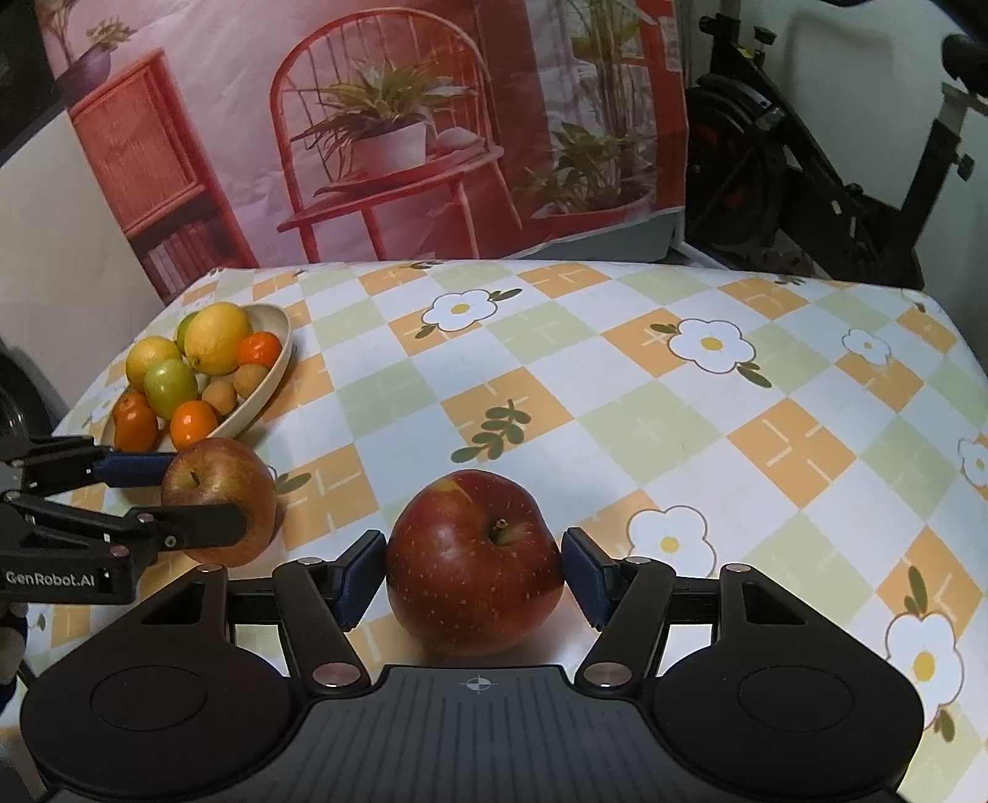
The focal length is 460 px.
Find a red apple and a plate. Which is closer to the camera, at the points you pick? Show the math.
Red apple: pixel (475, 564), depth ≈ 11.6 cm
Plate: pixel (265, 316), depth ≈ 36.2 cm
Comparison: 11.6 < 36.2
Closer to the camera: red apple
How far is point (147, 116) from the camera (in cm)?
49.5
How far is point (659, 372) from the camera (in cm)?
25.0
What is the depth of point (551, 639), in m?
0.165
